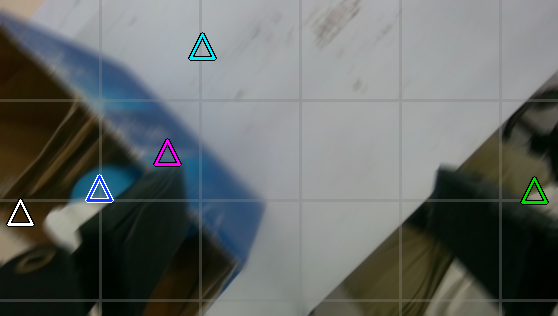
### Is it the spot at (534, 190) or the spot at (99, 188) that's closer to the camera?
The spot at (99, 188) is nearer the lens.

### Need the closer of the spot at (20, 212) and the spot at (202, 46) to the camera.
The nearer one is the spot at (20, 212).

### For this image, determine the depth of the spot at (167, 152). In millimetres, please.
It's 233 mm away.

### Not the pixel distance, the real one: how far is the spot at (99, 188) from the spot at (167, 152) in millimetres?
Looks like 60 mm.

